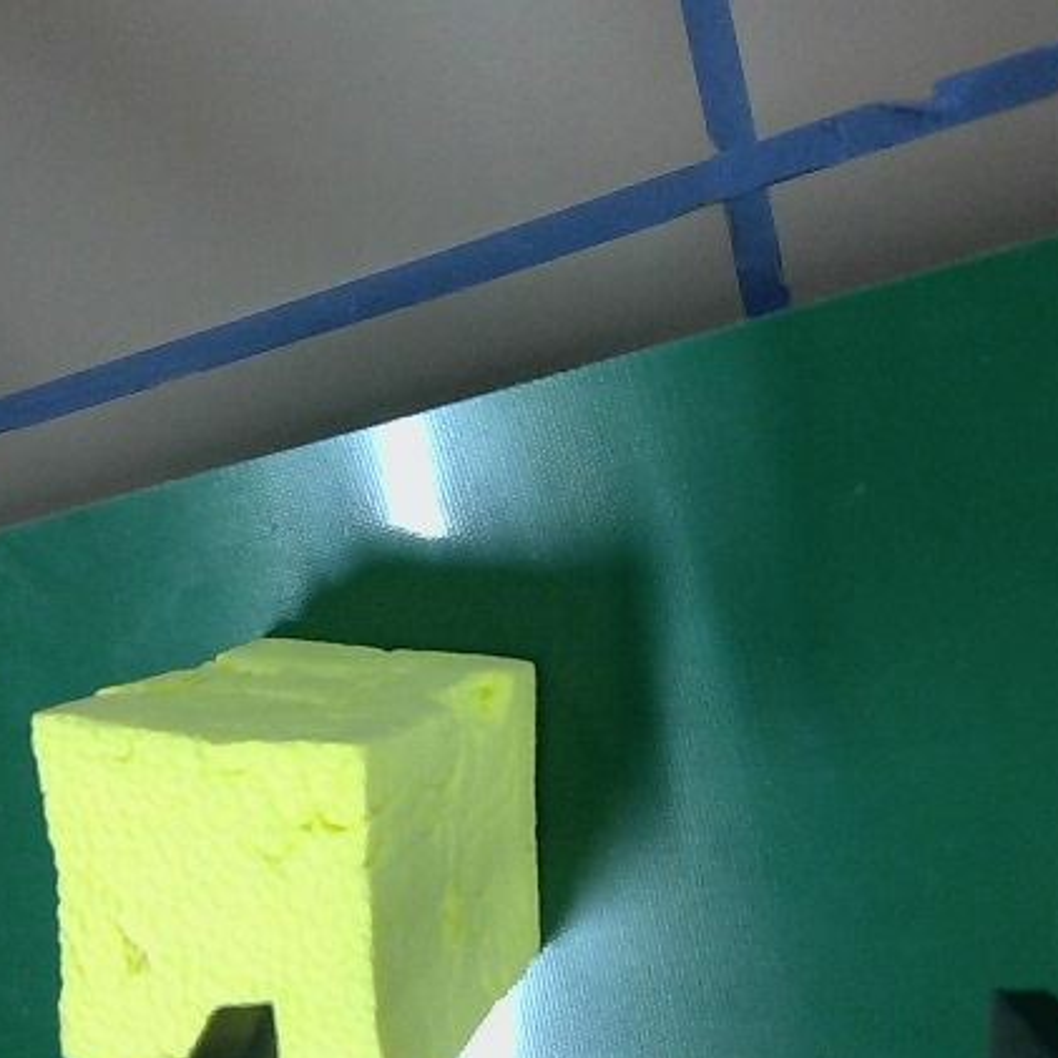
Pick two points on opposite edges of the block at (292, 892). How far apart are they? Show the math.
True size ≈ 8.2 cm
Endpoints: (58, 898), (537, 886)
Size in the image = sqrt((537 - 58)^2 + (898 - 886)^2) = 479 px
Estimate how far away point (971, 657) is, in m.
0.186
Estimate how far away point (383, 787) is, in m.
0.171
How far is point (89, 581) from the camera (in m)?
0.245
